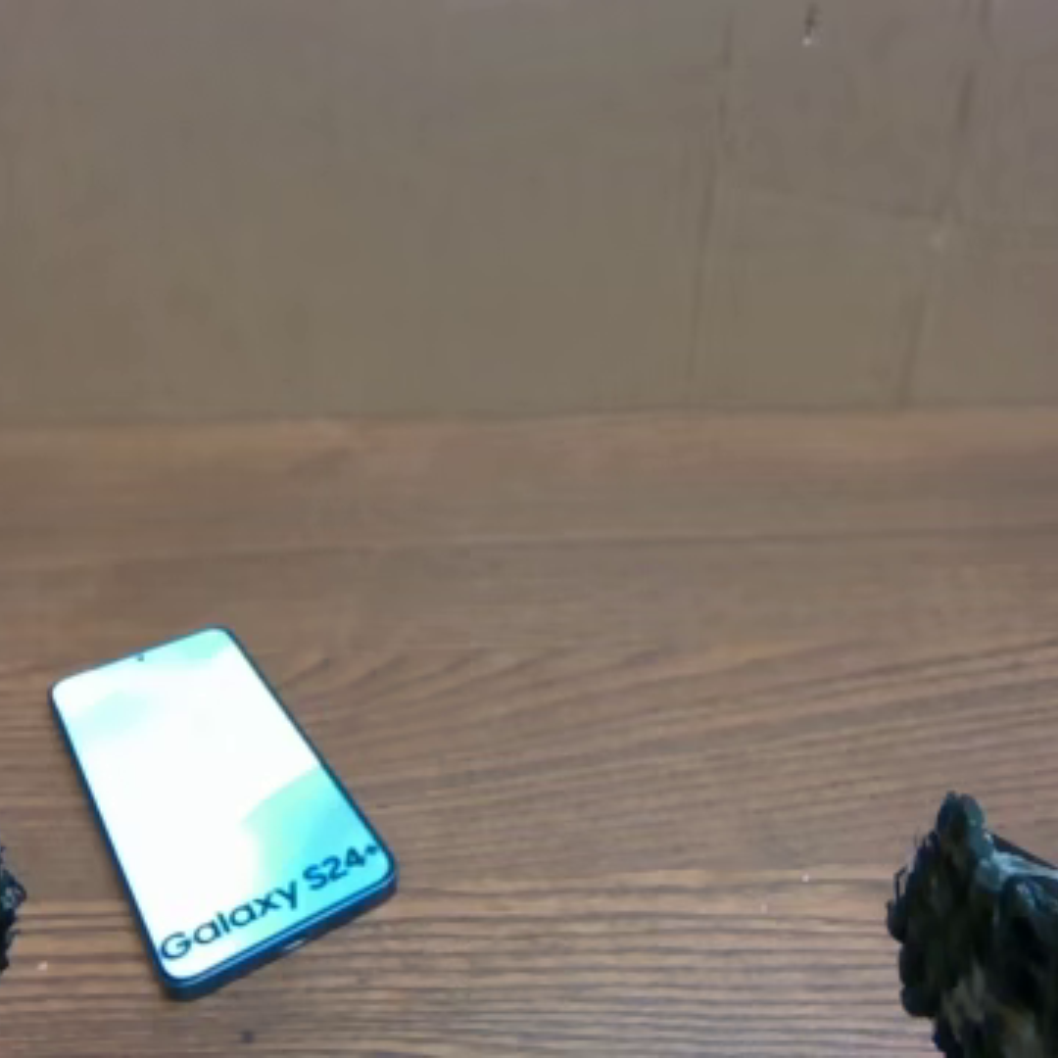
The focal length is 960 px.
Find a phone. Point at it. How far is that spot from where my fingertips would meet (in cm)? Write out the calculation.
Where the fingertips would meet: at (463, 867), depth ≈ 9.5 cm
Phone: at (245, 841), depth ≈ 30.5 cm
Forward = object depth − fingertip depth = 30.5 − 9.5 = 21.0 cm
Right of the fingertips ≈ -7.2 cm
Down from the fingertips ≈ 6.6 cm
Total distance = √(forward² + right² + down²) = √(21.0² + (-7.2)² + 6.6²) = 23.2 cm
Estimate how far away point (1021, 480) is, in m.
0.537
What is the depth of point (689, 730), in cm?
36.2
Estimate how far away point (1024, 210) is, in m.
0.581
